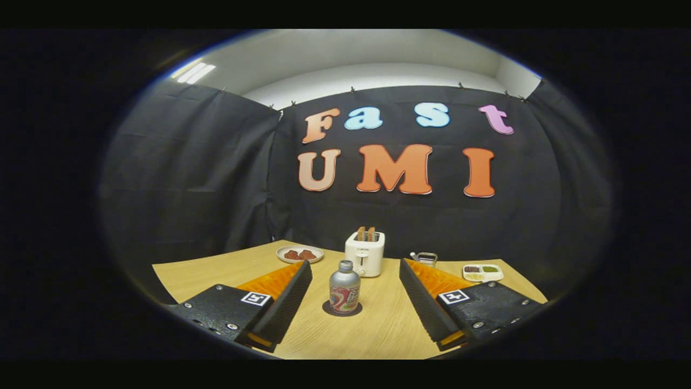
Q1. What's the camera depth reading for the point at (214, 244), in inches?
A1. About 29.4 inches.

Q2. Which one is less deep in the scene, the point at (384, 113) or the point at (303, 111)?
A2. The point at (384, 113).

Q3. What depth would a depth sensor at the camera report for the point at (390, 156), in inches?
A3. About 33.2 inches.

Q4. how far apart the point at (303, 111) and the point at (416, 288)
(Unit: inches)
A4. About 51.2 inches.

